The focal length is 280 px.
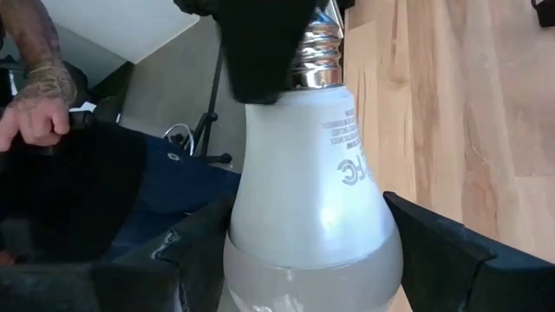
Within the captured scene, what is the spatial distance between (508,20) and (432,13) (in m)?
0.089

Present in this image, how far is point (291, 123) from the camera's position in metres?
0.072

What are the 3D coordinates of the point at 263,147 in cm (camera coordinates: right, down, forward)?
(-0.5, -0.3, 7.6)

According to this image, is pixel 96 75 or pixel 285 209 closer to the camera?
pixel 285 209

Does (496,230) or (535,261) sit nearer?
(535,261)

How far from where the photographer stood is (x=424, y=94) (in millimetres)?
347

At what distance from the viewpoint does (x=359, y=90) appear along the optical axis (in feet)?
1.341

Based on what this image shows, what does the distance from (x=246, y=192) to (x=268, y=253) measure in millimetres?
18

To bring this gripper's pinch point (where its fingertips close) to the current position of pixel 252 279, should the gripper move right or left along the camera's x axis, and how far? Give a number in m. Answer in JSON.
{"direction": "left", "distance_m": 0.018}

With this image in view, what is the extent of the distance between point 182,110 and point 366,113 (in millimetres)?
2201

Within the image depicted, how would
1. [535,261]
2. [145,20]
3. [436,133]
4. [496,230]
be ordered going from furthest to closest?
[145,20] → [436,133] → [496,230] → [535,261]

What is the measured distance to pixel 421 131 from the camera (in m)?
0.337

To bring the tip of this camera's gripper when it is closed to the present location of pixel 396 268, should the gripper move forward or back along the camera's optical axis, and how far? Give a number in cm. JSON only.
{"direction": "back", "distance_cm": 2.9}

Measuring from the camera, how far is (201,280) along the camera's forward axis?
2.83 inches

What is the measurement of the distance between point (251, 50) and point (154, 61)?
3.443m

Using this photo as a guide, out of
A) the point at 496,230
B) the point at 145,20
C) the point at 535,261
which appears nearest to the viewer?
the point at 535,261

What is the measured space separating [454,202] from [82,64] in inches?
144.47

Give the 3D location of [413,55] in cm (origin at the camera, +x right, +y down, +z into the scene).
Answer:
(17.3, -13.6, 37.1)

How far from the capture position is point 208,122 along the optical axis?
203.9cm

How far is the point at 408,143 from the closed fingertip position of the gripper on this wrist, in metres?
0.276

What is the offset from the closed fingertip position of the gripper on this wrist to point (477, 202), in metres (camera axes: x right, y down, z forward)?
(0.186, 0.027, 0.172)

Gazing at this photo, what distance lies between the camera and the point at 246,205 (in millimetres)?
79

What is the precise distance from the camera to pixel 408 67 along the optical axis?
1.214ft

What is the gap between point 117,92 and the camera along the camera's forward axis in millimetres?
3031

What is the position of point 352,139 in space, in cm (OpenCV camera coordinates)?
(1.9, -0.5, 7.7)

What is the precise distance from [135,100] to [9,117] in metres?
2.997

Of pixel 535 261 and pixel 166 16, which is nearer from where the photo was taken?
pixel 535 261
